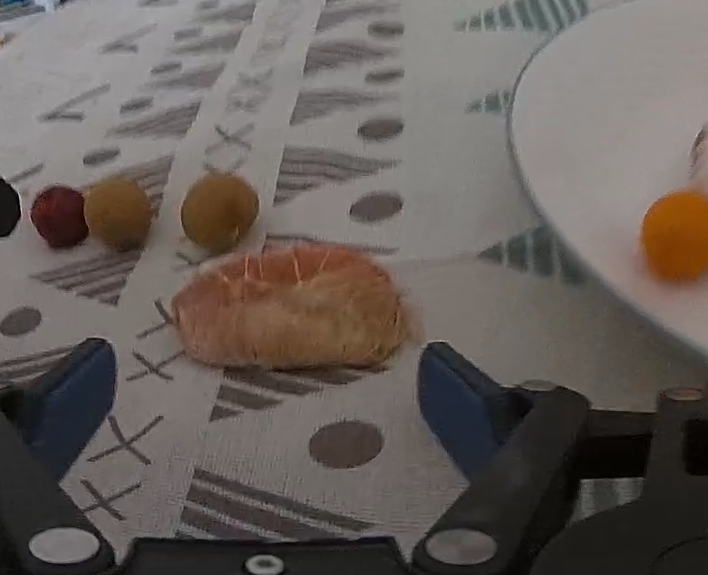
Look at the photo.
Distance from the peeled citrus @ (292,304) to the surface at (219,19)? Answer in centimetres. -> 27.5 cm
From the camera, how far is the white fruit plate @ (562,98)? Answer in centimetres. -> 20.8 cm
Need the farther of the surface at (59,127) and the peeled citrus @ (292,304) from the camera. -> The surface at (59,127)
